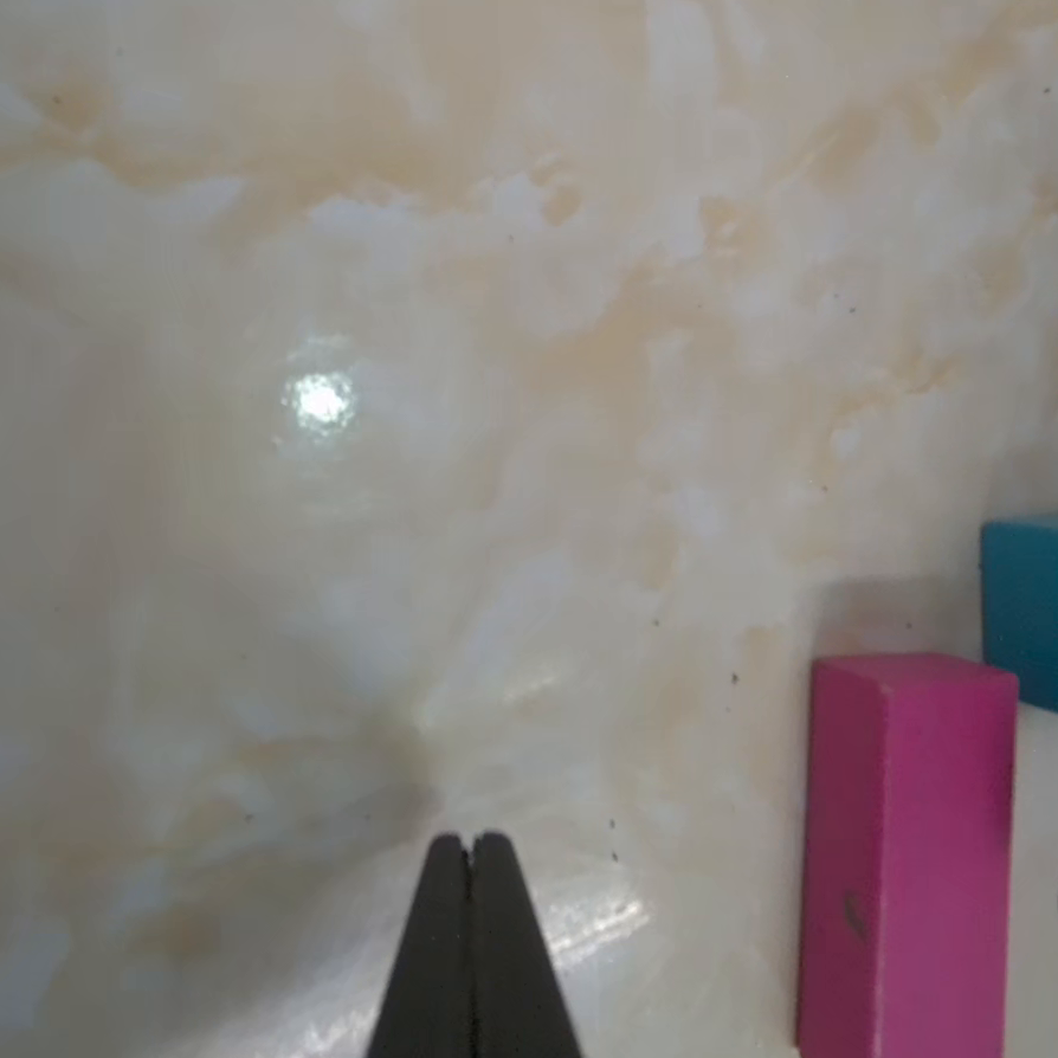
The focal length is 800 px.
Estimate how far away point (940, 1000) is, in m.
0.121
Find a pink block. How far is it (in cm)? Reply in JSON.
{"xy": [907, 857], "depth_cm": 11.8}
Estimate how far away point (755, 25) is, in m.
0.127
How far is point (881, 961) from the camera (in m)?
0.117
